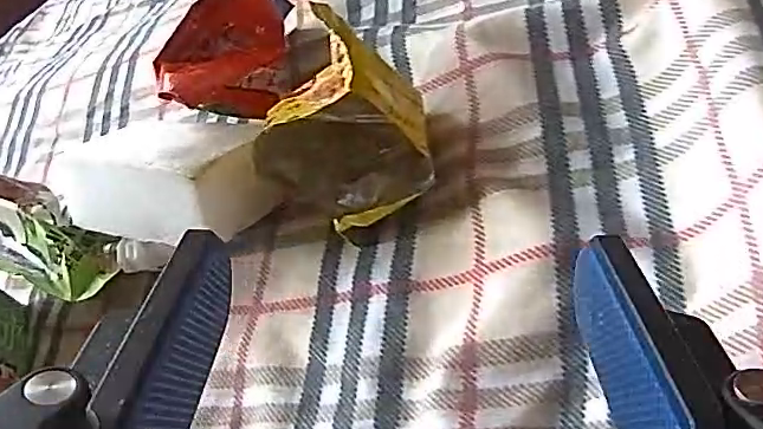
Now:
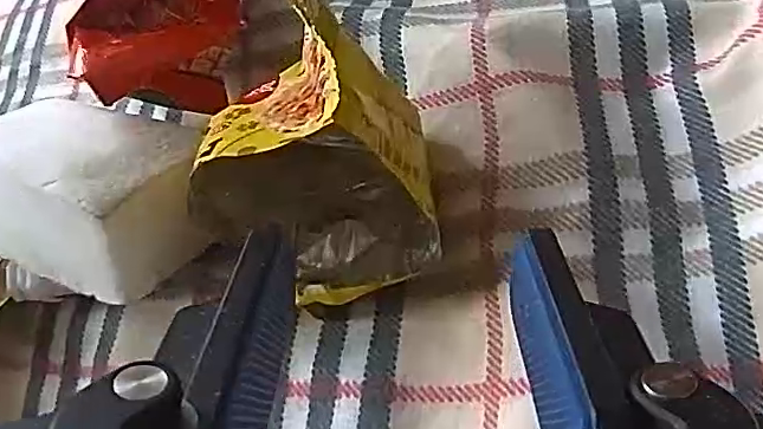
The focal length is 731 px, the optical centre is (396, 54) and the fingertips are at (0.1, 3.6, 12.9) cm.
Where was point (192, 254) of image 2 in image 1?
[262, 213]
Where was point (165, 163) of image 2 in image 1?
[235, 144]
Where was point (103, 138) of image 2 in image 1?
[188, 135]
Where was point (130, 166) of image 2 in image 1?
[210, 148]
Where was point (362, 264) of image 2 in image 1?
[382, 200]
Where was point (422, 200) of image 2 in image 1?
[420, 143]
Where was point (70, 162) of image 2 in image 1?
[165, 149]
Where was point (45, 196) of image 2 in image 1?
[149, 174]
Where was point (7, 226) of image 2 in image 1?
[118, 210]
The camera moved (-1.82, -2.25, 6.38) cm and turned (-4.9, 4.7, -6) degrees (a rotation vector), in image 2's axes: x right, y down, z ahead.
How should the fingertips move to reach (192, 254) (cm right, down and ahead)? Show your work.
Same point in image 1: (262, 213)
Lens distortion: significant, but it mostly cancels in the depth
Without the rotation = (262, 213) rotated by (4.9, -4.7, 6) degrees = (189, 133)
Shift in y = 133 - 254 = -121 px
Pixels from centre = 133 - 54 = 79 px
Depth = (focal length * move down - pixels from centre * move ahead) / shift = (731 * (-2.25) - 79 * 6.38) / (-121) = (-1644.75 - 504.02) / (-121) = -2148.77 / (-121) = 17.8 cm
Right of the camera ~ -5.2 cm
Down from the camera ~ 5.1 cm
From the fingertips = (right, down, depth) - fingertips = (-5.2, 5.1, 17.8) - (0.1, 3.6, 12.9) = (-5.3, 1.5, 4.9) cm
Would the fingertips close on that exact spot? no
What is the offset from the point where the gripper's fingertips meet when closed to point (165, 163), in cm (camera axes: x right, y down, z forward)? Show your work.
Same point in image 1: (235, 144)
Lens distortion: small
Without the rotation = (235, 144) rotated by (4.9, -4.7, 6) degrees = (167, 62)
Shift in y = 62 - 163 = -101 px
Pixels from centre = 62 - 54 = 8 px
Depth = (focal length * move down - pixels from centre * move ahead) / shift = (731 * (-2.25) - 8 * 6.38) / (-101) = (-1644.75 - 51.04) / (-101) = -1695.79 / (-101) = 16.8 cm
Right of the camera ~ -5.5 cm
Down from the camera ~ 2.6 cm
From the fingertips = (right, down, depth) - fingertips = (-5.5, 2.6, 16.8) - (0.1, 3.6, 12.9) = (-5.6, -1.0, 3.9) cm
Would the fingertips close on that exact spot? no
